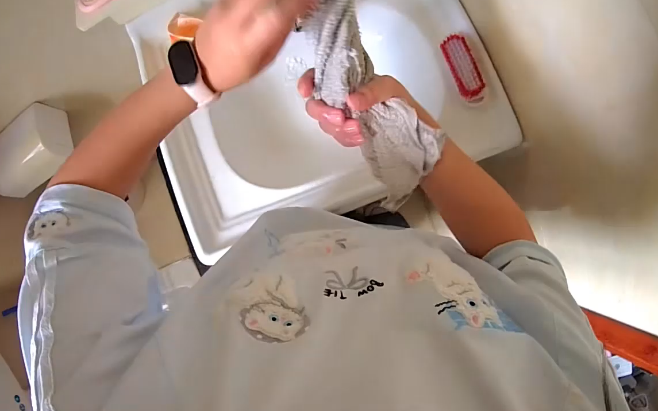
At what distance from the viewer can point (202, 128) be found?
59.9cm

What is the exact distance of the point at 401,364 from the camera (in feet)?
0.617

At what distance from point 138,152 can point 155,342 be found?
15.7 cm

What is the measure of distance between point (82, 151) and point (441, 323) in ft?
1.015

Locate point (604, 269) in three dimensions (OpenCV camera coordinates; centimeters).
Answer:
(45.6, 10.1, 44.5)

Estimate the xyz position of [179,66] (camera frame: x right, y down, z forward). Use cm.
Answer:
(-12.3, -11.5, 25.4)

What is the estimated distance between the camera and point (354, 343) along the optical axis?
0.675ft

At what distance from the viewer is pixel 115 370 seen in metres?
0.162

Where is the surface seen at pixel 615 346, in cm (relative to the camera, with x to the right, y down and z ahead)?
(50.2, 24.3, 42.4)

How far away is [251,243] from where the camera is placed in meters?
0.361

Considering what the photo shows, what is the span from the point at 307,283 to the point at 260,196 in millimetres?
358

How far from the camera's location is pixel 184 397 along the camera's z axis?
161mm

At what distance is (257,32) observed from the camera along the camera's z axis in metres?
0.220

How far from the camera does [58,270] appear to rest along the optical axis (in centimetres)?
20.1

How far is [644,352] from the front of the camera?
355 millimetres
